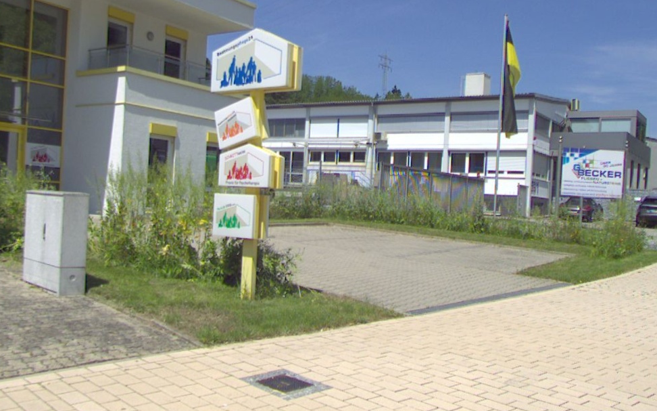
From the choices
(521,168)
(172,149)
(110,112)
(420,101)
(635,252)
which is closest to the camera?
(635,252)

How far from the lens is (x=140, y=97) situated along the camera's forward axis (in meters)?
19.0

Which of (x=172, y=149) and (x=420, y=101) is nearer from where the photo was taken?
(x=172, y=149)

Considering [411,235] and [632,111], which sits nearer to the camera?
[411,235]

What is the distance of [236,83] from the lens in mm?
8016

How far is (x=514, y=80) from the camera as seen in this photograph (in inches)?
1018

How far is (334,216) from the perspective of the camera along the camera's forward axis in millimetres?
22799

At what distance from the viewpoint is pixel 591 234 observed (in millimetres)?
17035

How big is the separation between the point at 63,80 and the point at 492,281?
14.6 m

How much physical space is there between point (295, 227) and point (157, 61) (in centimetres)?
790

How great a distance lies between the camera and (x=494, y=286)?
10.7 m

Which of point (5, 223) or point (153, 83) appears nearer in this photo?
point (5, 223)

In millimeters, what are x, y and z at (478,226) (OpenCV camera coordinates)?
(4393, 592, 20253)

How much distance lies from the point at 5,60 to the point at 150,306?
17803 mm

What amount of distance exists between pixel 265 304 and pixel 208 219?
1.69m

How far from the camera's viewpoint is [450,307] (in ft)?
29.0

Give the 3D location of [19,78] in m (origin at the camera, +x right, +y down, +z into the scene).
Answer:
(-8.86, -3.50, 18.63)

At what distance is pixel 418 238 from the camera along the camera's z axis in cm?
1833

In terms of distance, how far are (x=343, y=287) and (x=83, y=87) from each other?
13.2 meters

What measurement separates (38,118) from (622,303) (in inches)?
606

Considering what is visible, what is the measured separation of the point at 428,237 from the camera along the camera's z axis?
62.6ft

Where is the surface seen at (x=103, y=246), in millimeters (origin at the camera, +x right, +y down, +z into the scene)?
(-3278, 569, 9561)

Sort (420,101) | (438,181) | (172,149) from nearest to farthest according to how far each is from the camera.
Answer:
(172,149)
(438,181)
(420,101)
